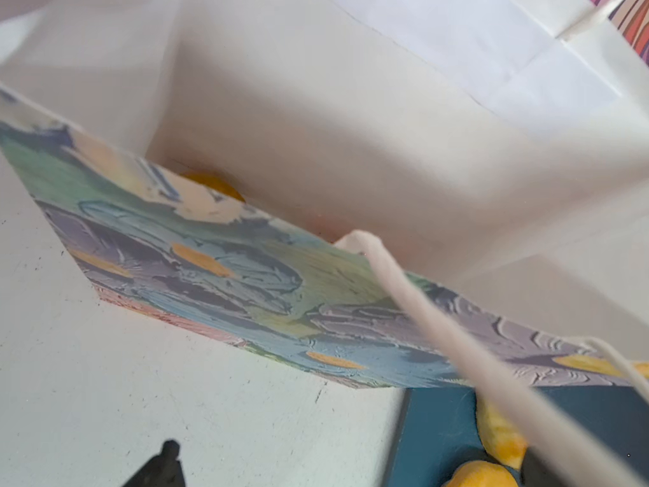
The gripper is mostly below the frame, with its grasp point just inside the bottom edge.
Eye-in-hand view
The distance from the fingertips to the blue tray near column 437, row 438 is 0.32 m.
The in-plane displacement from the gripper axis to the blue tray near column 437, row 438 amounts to 0.08 m to the right and 0.23 m down.
